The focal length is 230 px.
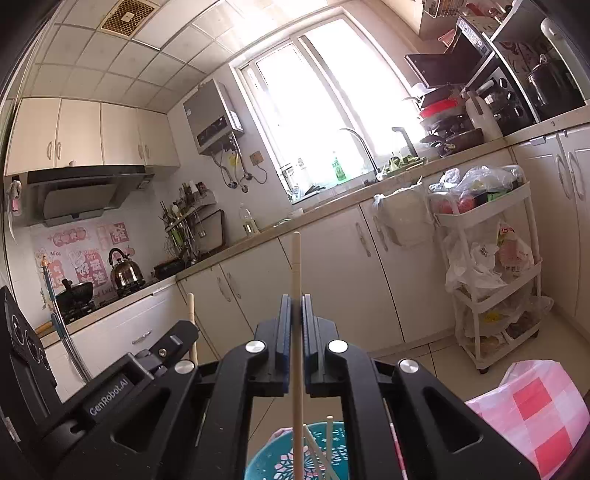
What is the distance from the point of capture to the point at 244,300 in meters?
1.13

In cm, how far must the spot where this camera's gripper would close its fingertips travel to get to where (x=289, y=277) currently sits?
89.3

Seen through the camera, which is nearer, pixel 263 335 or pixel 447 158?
pixel 263 335

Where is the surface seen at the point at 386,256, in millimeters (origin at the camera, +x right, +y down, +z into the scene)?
(355, 37, 852)

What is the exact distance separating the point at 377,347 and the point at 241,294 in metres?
0.72

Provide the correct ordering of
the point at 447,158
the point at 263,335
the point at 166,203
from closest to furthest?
the point at 263,335 < the point at 447,158 < the point at 166,203

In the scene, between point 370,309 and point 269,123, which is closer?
point 370,309

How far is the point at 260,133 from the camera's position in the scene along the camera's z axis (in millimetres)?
1470

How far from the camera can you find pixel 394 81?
45.62 inches

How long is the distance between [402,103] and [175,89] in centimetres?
184.6

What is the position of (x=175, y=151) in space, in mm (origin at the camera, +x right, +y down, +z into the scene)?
(-1093, -865, 1707)

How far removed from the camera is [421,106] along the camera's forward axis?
38.68 inches

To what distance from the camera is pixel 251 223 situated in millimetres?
1519

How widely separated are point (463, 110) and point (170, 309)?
193.1 cm

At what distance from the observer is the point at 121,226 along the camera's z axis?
1.44 meters

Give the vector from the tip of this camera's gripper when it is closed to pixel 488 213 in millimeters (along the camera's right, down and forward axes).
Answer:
(536, -131, 330)

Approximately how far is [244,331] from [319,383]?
1.23 meters

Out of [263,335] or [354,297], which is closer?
[263,335]

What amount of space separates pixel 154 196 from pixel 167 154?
40.1cm

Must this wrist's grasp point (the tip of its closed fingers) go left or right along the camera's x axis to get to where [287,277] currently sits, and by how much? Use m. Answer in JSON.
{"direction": "left", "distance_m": 0.045}

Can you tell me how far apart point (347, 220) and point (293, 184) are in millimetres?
776

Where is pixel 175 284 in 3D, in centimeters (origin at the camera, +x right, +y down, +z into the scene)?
(-74.3, 22.4, 123.5)

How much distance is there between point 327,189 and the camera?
1.43 metres

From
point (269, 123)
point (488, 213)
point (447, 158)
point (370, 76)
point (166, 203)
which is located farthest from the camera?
point (166, 203)

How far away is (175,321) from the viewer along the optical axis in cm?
114.0

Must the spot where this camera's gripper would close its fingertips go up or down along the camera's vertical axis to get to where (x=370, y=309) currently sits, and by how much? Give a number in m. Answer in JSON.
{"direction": "down", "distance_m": 0.233}

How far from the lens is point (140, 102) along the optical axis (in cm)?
131.3
